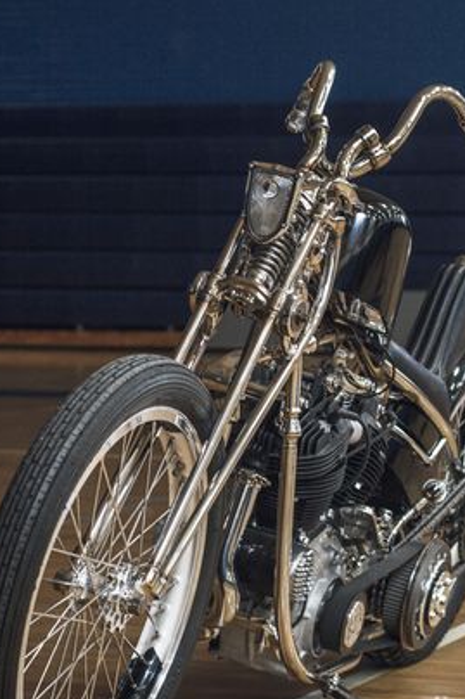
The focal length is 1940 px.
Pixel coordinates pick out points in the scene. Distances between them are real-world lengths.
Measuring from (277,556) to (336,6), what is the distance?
441 inches

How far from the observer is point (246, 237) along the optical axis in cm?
288

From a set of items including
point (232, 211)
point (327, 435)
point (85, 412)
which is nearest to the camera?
point (85, 412)

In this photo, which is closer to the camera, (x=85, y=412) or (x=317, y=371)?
(x=85, y=412)

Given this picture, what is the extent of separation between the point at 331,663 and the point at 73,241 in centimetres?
1061

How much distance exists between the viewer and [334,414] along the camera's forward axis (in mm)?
3157

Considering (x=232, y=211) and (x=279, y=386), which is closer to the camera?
(x=279, y=386)

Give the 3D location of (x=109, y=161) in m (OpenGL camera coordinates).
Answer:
(-0.85, 1.31, -13.55)

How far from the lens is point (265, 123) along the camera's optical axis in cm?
1345

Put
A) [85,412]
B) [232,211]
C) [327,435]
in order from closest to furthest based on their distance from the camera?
[85,412] < [327,435] < [232,211]

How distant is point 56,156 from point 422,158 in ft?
8.53

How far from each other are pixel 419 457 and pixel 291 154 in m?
9.84

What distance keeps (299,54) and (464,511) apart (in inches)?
415

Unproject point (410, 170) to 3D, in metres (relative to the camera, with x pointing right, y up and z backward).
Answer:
(1.20, 1.21, -13.04)

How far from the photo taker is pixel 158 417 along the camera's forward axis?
265 cm

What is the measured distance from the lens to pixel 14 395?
31.5 ft

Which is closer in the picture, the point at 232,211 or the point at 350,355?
the point at 350,355

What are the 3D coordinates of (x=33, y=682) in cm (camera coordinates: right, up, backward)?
(-35, -58, -340)

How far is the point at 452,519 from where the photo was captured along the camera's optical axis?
3463mm

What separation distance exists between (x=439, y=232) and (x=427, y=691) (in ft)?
31.4

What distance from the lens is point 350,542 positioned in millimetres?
3193

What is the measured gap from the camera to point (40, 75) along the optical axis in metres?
14.2

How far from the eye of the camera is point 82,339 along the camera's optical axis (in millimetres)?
13373
